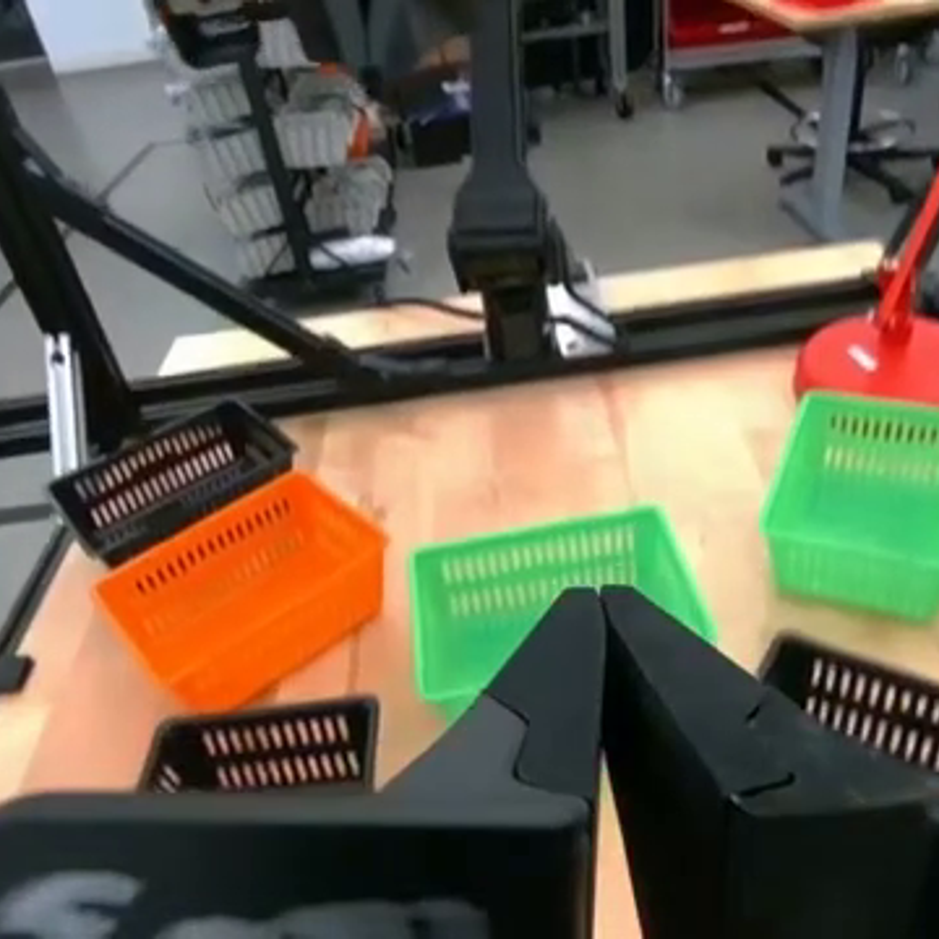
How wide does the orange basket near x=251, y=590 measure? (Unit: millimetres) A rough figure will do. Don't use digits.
one hundred fifty-seven millimetres
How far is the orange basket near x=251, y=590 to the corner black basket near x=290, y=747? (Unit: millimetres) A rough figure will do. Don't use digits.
one hundred sixty-one millimetres
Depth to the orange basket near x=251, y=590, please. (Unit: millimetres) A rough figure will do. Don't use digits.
five hundred fifty-five millimetres
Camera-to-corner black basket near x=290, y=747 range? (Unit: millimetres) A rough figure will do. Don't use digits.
four hundred eighteen millimetres
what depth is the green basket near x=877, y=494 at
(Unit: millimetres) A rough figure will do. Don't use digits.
five hundred fifty-four millimetres
